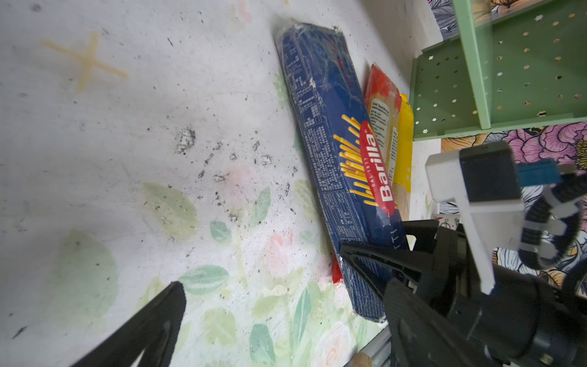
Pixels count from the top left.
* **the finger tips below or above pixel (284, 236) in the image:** below
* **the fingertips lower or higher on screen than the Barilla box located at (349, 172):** lower
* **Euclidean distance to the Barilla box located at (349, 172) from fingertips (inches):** 5
